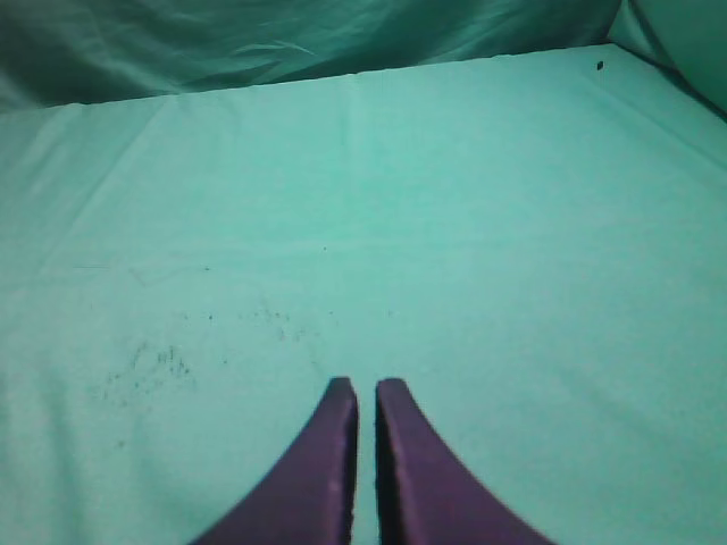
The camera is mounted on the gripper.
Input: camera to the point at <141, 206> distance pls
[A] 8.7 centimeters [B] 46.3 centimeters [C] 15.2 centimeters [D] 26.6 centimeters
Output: B
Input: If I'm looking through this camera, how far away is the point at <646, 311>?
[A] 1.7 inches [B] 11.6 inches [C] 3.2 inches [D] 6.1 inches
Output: B
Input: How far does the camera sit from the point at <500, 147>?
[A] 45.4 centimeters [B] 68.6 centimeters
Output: A
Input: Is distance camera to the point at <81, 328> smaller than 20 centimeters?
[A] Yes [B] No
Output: B
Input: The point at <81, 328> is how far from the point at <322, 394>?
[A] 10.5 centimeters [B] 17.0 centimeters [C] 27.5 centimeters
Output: B
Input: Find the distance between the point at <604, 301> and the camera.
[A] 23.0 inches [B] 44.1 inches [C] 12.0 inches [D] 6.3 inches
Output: C
